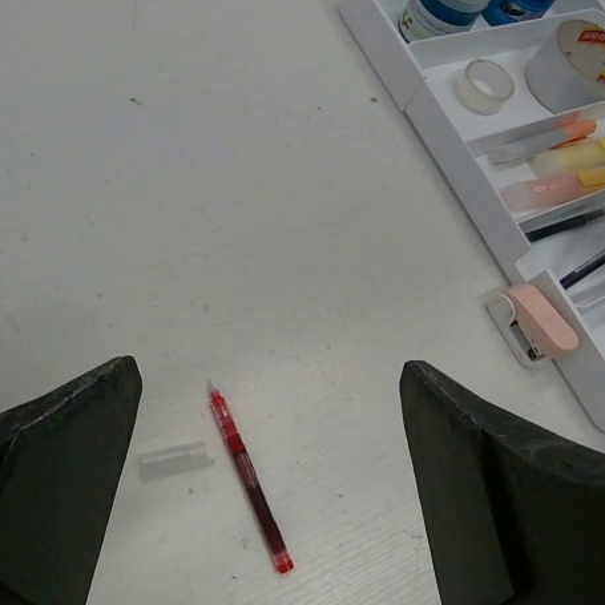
left or right of the jaws: the red pen at (221, 410) For the red pen at (221, 410), it's left.
depth of the red pen at (221, 410) 32.9 centimeters.
